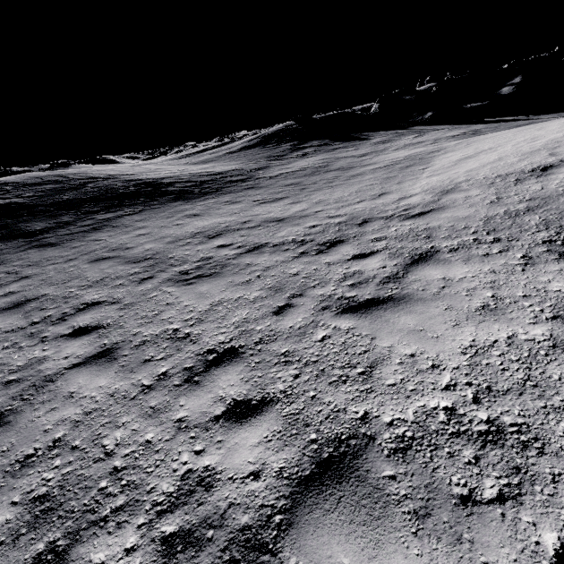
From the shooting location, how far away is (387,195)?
959 cm

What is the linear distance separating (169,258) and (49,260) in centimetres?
484

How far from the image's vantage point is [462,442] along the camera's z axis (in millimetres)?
2422

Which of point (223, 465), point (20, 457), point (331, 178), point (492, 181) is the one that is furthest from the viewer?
point (331, 178)

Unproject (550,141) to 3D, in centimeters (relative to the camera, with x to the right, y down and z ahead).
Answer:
(844, -445, 906)

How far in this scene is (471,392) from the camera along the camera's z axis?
278 centimetres

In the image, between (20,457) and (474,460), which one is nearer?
(474,460)

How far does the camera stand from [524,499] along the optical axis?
202 cm

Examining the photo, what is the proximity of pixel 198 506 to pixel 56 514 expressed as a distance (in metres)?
1.39

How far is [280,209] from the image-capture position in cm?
1065

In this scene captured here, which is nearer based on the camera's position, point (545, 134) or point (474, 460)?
point (474, 460)

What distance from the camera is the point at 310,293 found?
5223 mm

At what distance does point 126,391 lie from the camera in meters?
3.88

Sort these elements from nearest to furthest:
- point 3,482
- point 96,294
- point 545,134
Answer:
point 3,482
point 96,294
point 545,134

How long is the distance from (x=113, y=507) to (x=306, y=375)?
7.35 feet

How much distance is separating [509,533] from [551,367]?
1.66 metres

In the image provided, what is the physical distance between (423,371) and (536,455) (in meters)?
1.06

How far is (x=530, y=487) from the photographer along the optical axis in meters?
2.07

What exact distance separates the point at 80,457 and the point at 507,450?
413cm

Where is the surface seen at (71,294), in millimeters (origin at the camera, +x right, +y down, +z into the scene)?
(-5221, 295, 7056)

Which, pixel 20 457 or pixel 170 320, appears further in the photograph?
pixel 170 320

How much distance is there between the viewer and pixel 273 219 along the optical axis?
979cm

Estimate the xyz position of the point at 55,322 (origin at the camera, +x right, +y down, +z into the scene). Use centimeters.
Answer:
(-471, 85, 594)
